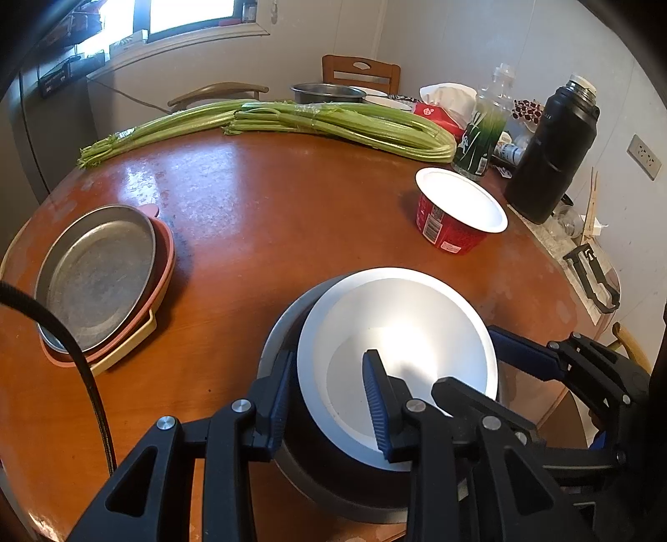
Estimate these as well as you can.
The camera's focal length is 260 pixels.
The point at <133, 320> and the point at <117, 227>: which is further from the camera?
the point at <117, 227>

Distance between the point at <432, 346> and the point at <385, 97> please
61.4 cm

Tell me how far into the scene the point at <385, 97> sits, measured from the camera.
48.5 cm

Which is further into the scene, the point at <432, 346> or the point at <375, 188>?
the point at <375, 188>

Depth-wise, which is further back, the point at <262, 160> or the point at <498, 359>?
the point at <262, 160>

